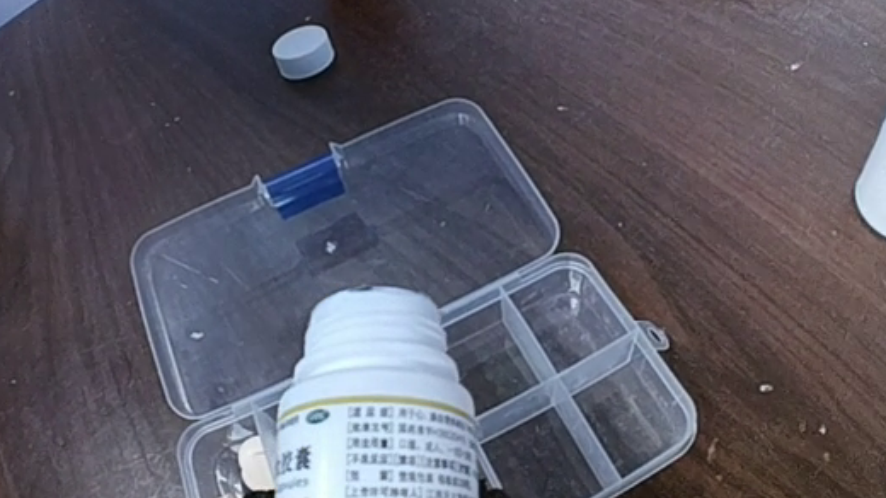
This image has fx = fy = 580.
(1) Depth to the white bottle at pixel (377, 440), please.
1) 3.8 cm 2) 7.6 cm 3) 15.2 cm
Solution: 2)
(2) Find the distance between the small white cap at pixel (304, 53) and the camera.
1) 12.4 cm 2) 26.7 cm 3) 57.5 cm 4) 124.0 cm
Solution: 2)
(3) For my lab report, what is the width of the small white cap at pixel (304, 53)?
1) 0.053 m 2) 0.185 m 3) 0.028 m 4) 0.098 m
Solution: 3)
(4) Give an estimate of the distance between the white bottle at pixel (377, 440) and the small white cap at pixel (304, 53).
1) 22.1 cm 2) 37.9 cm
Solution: 1)
